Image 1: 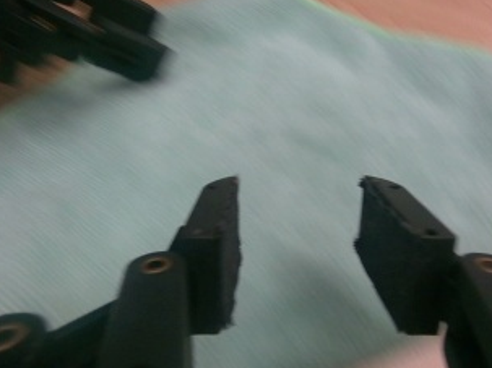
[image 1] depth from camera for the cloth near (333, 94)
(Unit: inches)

8.0

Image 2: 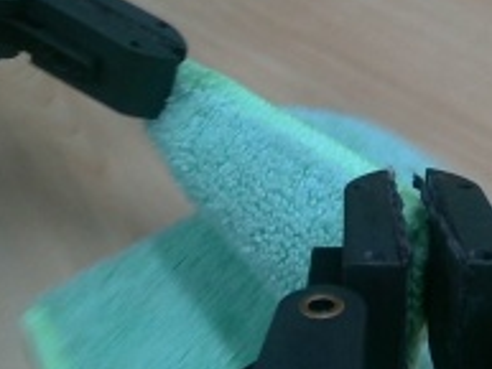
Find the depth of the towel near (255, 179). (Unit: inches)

5.5

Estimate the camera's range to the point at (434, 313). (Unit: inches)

3.4

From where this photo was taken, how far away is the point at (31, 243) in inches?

9.5

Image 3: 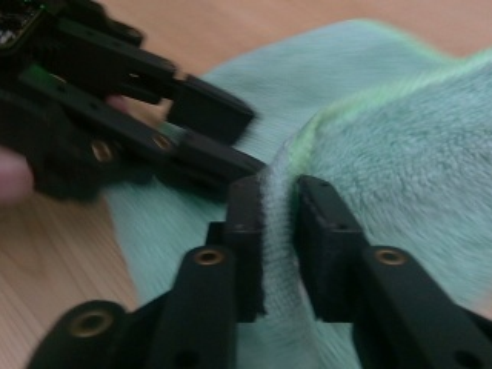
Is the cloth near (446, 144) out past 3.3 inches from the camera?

Yes.

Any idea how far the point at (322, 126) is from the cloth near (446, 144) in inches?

2.3

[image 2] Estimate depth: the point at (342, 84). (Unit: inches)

10.7

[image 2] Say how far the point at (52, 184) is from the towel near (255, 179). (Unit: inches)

6.0

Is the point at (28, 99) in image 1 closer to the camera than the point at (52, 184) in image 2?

Yes.

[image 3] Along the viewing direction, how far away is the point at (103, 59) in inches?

5.2

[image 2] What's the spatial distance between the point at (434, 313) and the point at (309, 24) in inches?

10.6

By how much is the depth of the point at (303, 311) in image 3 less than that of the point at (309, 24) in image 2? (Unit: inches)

8.9

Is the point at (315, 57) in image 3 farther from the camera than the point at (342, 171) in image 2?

Yes.

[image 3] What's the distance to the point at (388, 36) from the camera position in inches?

7.5

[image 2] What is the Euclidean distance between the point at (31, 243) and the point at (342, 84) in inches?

6.0

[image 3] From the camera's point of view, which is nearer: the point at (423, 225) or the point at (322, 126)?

point at (423, 225)

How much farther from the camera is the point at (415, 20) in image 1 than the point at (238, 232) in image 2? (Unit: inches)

4.1

